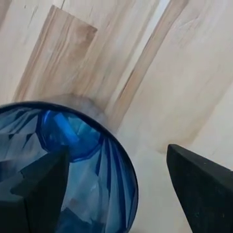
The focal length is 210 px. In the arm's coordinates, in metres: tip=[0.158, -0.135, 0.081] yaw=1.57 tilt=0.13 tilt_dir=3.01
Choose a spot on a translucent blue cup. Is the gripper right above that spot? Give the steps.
Translucent blue cup: pixel (80, 136)
Going straight down, the gripper lands at: (110, 115)
Offset right in the image ~ -0.029 m
Offset up in the image ~ -0.020 m
Image right, in the arm's axes = (cos(yaw), sin(yaw)) = (cos(1.57), sin(1.57)) = (0.001, 1.000)
Image up, in the arm's axes = (-sin(yaw), cos(yaw)) = (-1.000, 0.001)
Move = offset right * image right + offset up * image up = -0.029 * (0.001, 1.000) + (-0.020) * (-1.000, 0.001) = (0.020, -0.029) m
New position = tip + move = (0.158, -0.135) + (0.020, -0.029) = (0.178, -0.164) m
Distance to move = sqrt(0.020**2 + (-0.029)**2) = 0.035 m
Lined up (within 0.02 m)? 0.035 >= 0.02, so no
